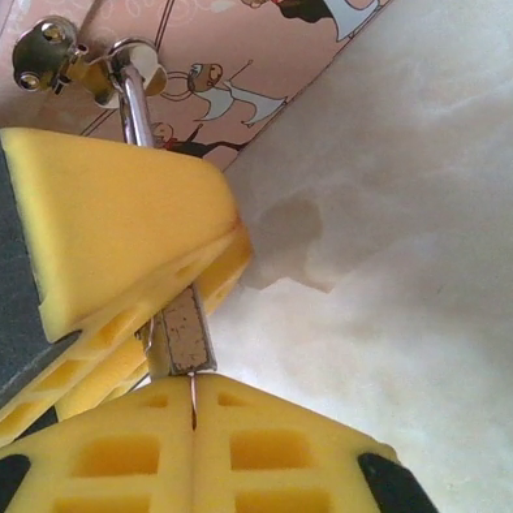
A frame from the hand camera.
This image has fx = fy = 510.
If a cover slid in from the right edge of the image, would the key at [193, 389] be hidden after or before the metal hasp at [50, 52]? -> before
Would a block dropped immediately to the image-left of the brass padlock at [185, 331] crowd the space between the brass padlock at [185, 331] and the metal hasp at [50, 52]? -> yes
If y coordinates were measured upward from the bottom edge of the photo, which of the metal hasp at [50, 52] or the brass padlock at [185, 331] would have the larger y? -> the metal hasp
